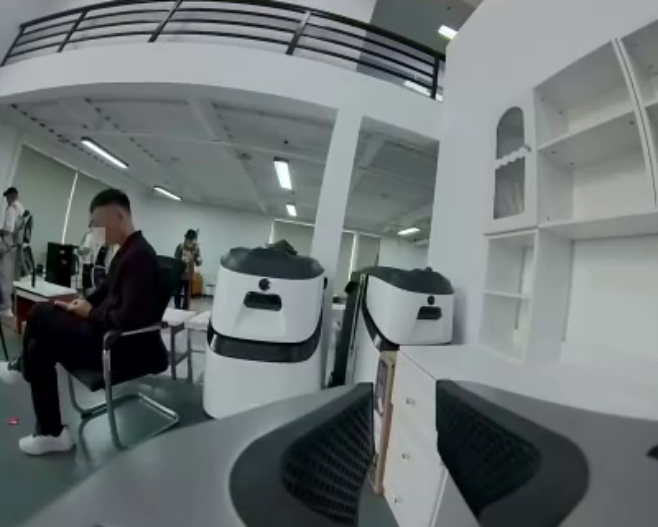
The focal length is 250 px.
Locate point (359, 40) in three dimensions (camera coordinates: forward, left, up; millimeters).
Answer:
(2233, -169, 2463)

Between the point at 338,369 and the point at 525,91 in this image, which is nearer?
the point at 525,91

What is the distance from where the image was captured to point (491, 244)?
92.1 centimetres

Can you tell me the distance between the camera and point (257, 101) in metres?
2.03

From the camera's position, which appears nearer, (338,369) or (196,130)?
(338,369)

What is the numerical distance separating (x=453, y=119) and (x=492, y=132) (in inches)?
45.20

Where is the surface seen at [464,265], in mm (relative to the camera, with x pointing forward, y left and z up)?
(1449, -873, -15)

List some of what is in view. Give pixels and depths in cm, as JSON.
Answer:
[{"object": "drawer fronts", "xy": [412, 470], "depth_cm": 66.1}]

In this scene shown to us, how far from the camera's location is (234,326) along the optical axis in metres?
1.12

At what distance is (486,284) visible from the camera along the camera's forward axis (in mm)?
914

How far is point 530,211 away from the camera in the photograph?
681 mm

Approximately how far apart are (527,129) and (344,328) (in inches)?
59.96

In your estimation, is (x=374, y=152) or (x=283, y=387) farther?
(x=374, y=152)

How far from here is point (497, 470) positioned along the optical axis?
0.161ft

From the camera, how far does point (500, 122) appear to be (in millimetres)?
871

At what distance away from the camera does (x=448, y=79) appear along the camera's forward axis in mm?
2023

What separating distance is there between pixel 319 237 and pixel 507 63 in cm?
185.8

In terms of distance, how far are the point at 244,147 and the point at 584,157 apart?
343.3 cm
